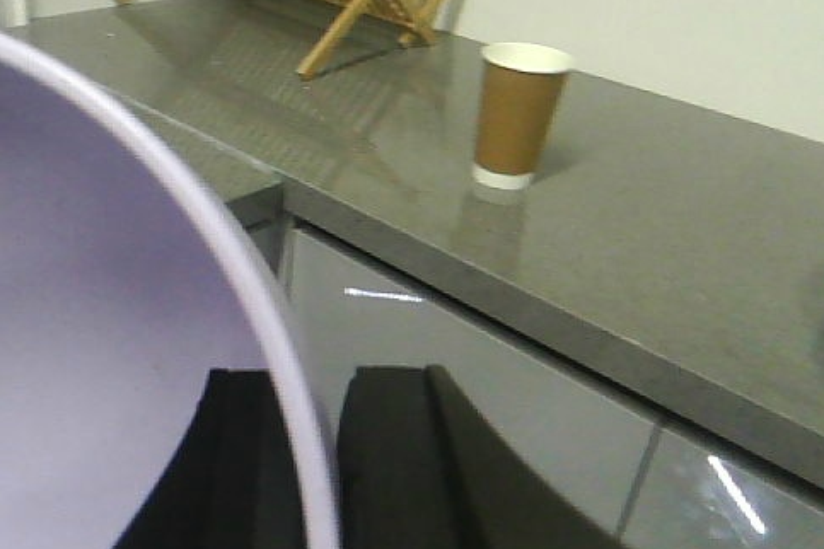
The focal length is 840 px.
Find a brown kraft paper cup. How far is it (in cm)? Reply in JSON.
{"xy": [524, 74], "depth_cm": 78.6}
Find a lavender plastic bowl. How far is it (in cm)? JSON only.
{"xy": [16, 287], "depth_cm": 15.4}
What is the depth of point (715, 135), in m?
1.05
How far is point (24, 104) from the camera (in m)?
0.12
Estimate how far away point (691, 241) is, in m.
0.79
